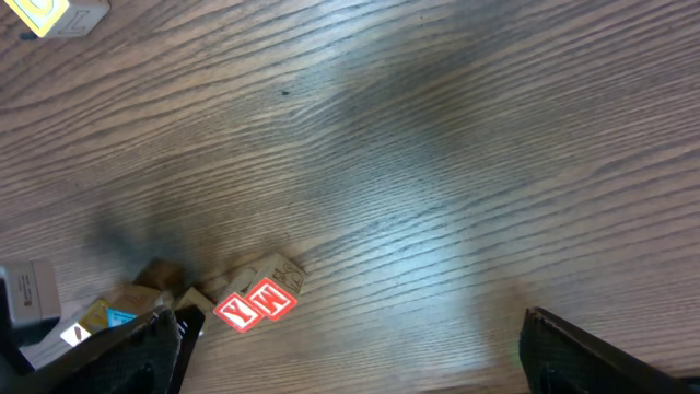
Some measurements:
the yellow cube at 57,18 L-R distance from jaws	left by 15.3 cm
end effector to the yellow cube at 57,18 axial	13.4 cm
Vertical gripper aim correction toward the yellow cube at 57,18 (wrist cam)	up
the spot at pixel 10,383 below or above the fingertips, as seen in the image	below
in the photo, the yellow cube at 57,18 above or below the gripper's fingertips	above
